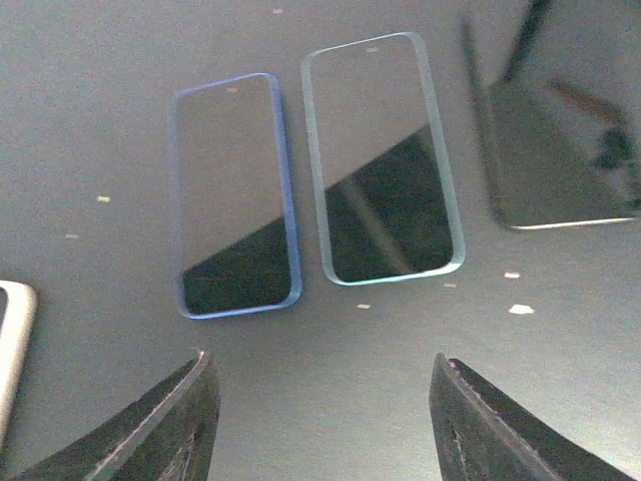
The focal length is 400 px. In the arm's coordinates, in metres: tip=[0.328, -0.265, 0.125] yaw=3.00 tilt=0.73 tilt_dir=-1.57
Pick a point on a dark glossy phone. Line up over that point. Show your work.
Dark glossy phone: at (561, 140)
Spot straight below the gripper: (352, 366)
Offset right in the image ≈ 0.116 m
Offset up in the image ≈ 0.117 m
Image right, in the arm's axes = (cos(yaw), sin(yaw)) = (cos(3.00), sin(3.00)) = (-0.990, 0.141)
Image up, in the arm's axes = (-sin(yaw), cos(yaw)) = (-0.141, -0.990)
Move = offset right × image right + offset up × image up = 0.116 × (-0.990, 0.141) + 0.117 × (-0.141, -0.990) = (-0.131, -0.099) m
Target = tip + move = (0.328, -0.265) + (-0.131, -0.099) = (0.197, -0.364) m
Length of the move = √((-0.131)² + (-0.099)²) = 0.164 m
Already lined up (within 0.02 m)? 0.164 ≥ 0.02, so no
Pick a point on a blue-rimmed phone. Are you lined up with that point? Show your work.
Blue-rimmed phone: at (235, 195)
Spot straight below the gripper: (352, 366)
Offset right in the image ≈ -0.070 m
Offset up in the image ≈ 0.099 m
Image right, in the arm's axes = (cos(yaw), sin(yaw)) = (cos(3.00), sin(3.00)) = (-0.990, 0.141)
Image up, in the arm's axes = (-sin(yaw), cos(yaw)) = (-0.141, -0.990)
Move = offset right × image right + offset up × image up = -0.070 × (-0.990, 0.141) + 0.099 × (-0.141, -0.990) = (0.055, -0.108) m
Target = tip + move = (0.328, -0.265) + (0.055, -0.108) = (0.383, -0.373) m
Length of the move = √(0.055² + (-0.108)²) = 0.121 m
Lined up (within 0.02 m)? 0.121 ≥ 0.02, so no
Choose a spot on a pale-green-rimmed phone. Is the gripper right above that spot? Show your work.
Pale-green-rimmed phone: at (381, 161)
Spot straight below the gripper: (352, 366)
Offset right in the image ≈ 0.019 m
Offset up in the image ≈ 0.111 m
Image right, in the arm's axes = (cos(yaw), sin(yaw)) = (cos(3.00), sin(3.00)) = (-0.990, 0.141)
Image up, in the arm's axes = (-sin(yaw), cos(yaw)) = (-0.141, -0.990)
Move = offset right × image right + offset up × image up = 0.019 × (-0.990, 0.141) + 0.111 × (-0.141, -0.990) = (-0.034, -0.107) m
Target = tip + move = (0.328, -0.265) + (-0.034, -0.107) = (0.294, -0.372) m
Length of the move = √((-0.034)² + (-0.107)²) = 0.112 m
Lined up (within 0.02 m)? 0.112 ≥ 0.02, so no
